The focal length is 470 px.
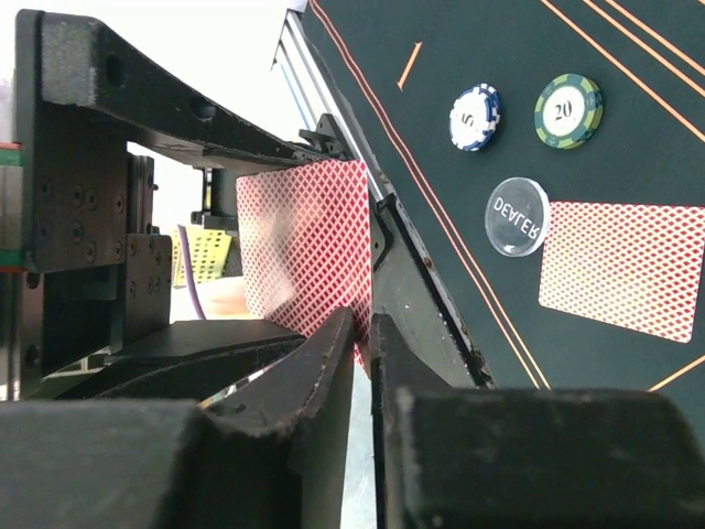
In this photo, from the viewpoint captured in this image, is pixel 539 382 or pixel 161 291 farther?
pixel 539 382

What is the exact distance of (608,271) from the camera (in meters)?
0.243

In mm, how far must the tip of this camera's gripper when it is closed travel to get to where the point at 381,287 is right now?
297

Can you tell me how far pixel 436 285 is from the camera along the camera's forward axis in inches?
14.95

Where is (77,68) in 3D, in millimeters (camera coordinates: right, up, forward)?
(-63, 45, 112)

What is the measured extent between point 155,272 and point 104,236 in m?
0.044

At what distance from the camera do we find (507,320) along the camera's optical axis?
30.7cm

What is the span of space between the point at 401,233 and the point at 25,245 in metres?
0.327

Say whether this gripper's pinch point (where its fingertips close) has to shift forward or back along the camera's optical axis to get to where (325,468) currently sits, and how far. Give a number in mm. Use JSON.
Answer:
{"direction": "back", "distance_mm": 66}

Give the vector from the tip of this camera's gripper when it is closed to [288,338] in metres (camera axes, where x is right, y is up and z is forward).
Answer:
(-0.027, -0.011, 0.032)

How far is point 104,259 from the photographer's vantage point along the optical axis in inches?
5.78

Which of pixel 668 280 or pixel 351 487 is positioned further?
pixel 351 487

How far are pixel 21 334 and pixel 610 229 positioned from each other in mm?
251

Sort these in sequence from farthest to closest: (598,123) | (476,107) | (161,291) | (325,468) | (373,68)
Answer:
(373,68), (476,107), (598,123), (161,291), (325,468)

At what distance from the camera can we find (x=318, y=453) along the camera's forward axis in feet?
0.246

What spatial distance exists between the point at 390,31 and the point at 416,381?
0.408 m

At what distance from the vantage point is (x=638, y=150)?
22.7cm

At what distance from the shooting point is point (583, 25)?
0.251 meters

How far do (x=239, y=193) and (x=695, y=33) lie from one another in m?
0.217

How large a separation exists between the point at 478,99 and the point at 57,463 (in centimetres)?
31.9

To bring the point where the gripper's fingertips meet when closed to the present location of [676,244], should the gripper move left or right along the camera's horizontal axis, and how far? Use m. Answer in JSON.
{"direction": "right", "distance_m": 0.149}

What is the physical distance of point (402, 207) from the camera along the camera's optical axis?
1.370 ft

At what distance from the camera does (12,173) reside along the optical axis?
4.44 inches

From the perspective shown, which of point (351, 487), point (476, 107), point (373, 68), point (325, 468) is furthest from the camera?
point (351, 487)

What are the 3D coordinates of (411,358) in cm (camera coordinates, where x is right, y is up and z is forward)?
(1.3, -2.0, 10.0)

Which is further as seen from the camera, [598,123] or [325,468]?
[598,123]

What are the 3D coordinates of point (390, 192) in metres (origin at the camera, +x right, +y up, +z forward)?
(0.035, 0.066, 0.431)
